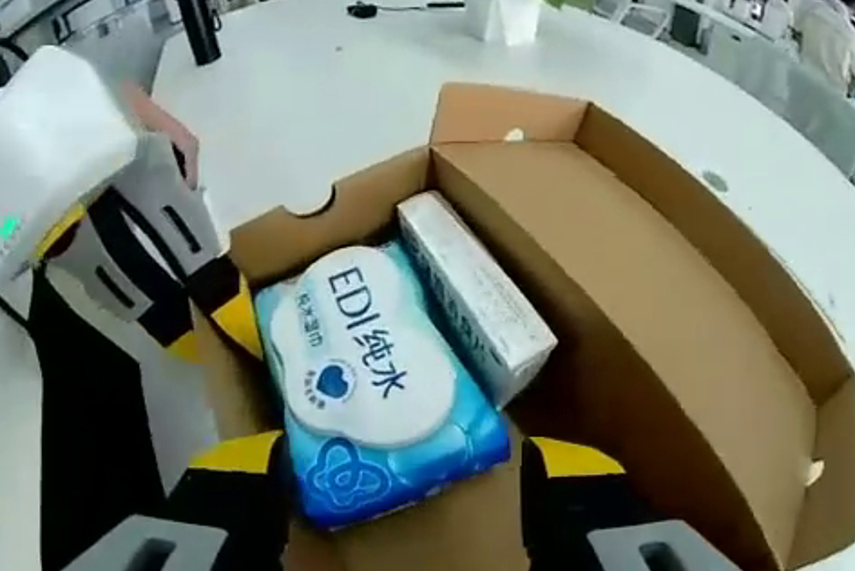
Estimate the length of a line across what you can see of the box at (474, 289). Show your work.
Actual size ≈ 3.7 cm
Opposite edges: (442, 311), (502, 270)
Size in pixels = √((502 - 442)² + (311 - 270)²) = 73 px
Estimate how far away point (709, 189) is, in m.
0.19
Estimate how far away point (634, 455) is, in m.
0.13
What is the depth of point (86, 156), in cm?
9.0
